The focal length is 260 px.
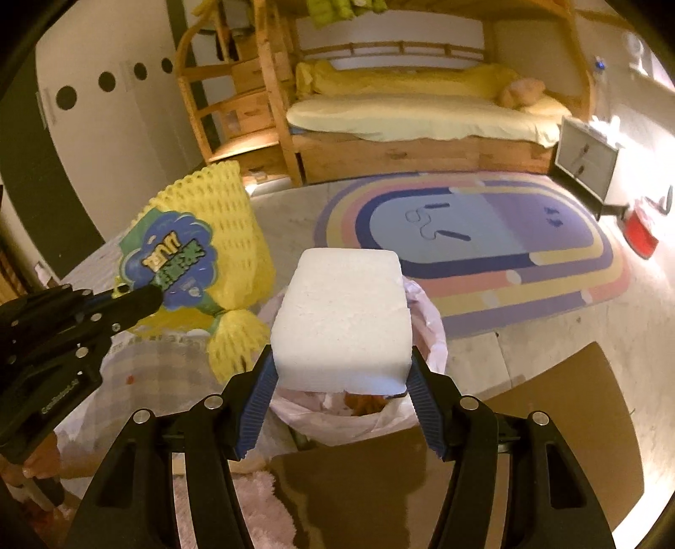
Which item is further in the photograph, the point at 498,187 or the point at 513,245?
the point at 498,187

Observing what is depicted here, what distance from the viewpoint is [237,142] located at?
1245 mm

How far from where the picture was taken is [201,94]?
1753 mm

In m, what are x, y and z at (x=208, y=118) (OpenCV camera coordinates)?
(-1.331, -1.690, 1.948)

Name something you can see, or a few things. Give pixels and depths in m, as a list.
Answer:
- pink-white liner bag (426, 304): 0.357 m
- blue-green label (169, 262): 0.133 m
- white foam block (344, 317): 0.122 m

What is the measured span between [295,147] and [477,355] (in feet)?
3.763

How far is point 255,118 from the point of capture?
127.6 cm

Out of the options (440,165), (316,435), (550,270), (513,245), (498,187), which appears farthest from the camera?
(440,165)

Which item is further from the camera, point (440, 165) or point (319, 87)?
point (319, 87)

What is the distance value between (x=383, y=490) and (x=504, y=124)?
5.001 feet

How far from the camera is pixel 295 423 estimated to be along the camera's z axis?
10.90 inches

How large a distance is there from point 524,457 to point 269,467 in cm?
25.4

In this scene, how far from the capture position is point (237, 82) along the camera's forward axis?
132.4 cm

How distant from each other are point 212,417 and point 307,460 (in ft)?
0.687

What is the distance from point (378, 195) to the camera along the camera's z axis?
1103mm

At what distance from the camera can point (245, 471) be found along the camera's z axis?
181mm

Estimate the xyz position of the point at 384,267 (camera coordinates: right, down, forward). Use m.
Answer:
(0.026, -0.012, 0.151)

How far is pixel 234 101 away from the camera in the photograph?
117.1cm
